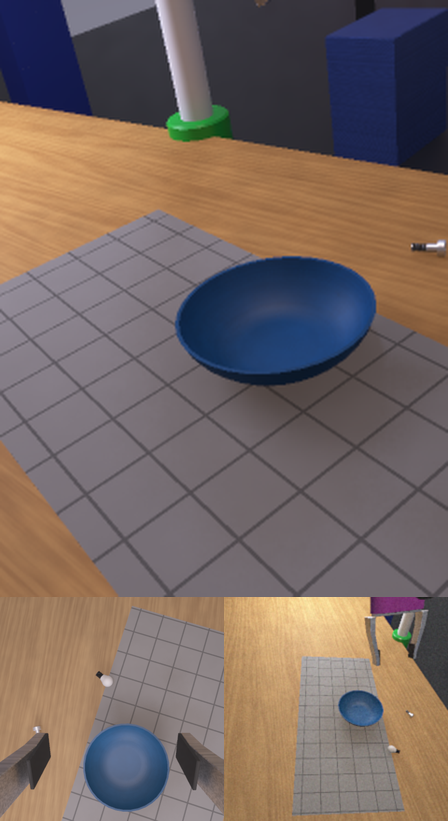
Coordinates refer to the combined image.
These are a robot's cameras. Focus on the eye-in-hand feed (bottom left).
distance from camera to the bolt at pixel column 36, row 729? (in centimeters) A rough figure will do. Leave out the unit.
40
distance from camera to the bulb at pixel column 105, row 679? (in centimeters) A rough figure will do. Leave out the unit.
40
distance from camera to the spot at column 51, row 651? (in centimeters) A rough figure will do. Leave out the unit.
43
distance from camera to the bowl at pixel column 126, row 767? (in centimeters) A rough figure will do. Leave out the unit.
40
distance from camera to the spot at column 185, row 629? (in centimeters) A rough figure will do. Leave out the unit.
43
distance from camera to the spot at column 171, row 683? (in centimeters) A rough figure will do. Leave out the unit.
42
